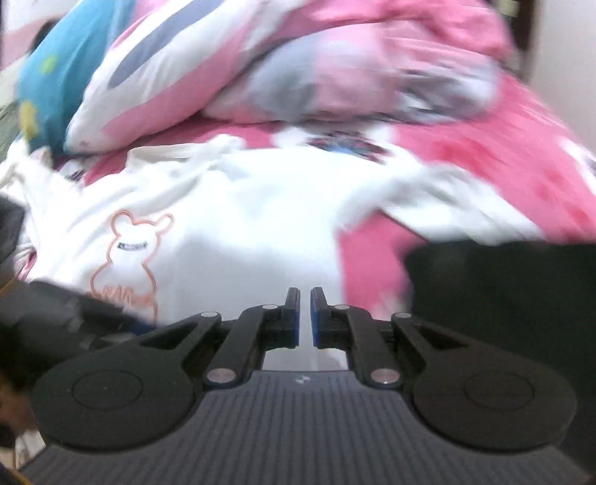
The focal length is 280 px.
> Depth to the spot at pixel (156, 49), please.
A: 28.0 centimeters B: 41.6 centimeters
A
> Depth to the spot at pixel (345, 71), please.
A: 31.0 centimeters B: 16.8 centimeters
A
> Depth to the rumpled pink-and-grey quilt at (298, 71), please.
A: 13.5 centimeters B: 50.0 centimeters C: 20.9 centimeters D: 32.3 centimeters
D
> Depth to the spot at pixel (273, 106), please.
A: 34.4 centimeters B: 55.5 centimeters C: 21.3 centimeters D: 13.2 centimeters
A
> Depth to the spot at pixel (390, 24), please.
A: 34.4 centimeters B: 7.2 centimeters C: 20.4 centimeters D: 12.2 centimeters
A
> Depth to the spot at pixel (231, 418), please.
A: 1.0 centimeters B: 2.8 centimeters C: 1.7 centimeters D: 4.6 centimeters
D
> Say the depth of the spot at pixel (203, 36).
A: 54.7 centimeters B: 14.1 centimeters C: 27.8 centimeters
C
